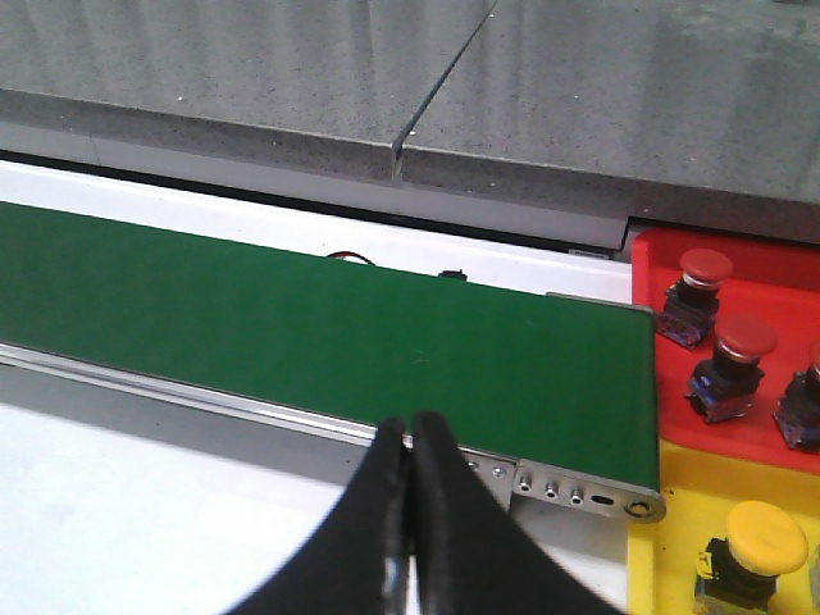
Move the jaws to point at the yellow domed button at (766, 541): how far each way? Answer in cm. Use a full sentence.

The lateral and vertical move bringing the gripper in line with the yellow domed button at (766, 541) is 17.3 cm right and 15.3 cm down.

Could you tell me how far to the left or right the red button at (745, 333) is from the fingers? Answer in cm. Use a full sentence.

Measured sideways from the fingers, the position of the red button at (745, 333) is 22.0 cm right.

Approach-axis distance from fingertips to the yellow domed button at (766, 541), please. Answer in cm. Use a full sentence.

Measured along the approach axis, the fingertips are short of the yellow domed button at (766, 541) by 15.3 cm.

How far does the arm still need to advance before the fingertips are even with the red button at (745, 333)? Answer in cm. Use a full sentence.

Looking down the gripper's axis, the fingertips are behind the red button at (745, 333) by 29.0 cm.

